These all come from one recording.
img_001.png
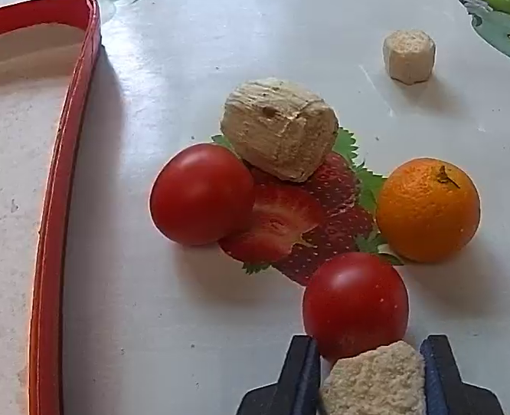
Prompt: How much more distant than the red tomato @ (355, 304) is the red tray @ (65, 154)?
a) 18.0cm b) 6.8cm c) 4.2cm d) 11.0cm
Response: c)

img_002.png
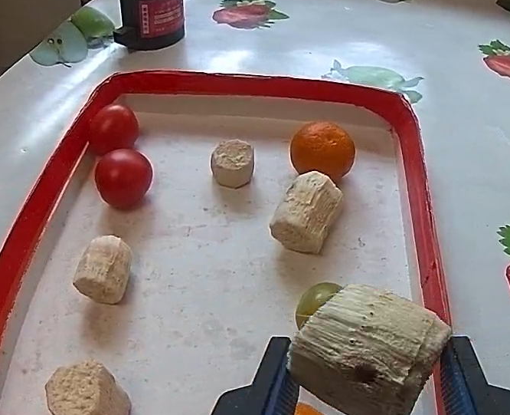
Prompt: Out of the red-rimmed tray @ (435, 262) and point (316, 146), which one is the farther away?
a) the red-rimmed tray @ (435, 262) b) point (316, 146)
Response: b)

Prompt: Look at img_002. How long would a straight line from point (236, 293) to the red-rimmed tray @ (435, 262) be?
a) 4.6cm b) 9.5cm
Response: b)

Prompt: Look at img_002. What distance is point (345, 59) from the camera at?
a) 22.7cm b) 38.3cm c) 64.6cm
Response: b)

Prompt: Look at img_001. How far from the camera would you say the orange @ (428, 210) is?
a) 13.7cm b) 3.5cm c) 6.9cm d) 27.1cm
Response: a)

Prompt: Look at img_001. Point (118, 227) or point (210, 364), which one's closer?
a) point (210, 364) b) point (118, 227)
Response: a)

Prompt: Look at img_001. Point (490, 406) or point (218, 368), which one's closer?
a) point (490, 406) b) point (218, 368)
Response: a)

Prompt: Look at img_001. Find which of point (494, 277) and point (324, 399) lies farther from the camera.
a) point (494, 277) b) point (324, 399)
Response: a)

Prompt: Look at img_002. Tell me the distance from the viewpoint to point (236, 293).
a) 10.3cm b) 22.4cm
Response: b)

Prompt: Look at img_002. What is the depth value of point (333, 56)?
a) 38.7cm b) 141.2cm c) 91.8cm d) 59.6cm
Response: a)

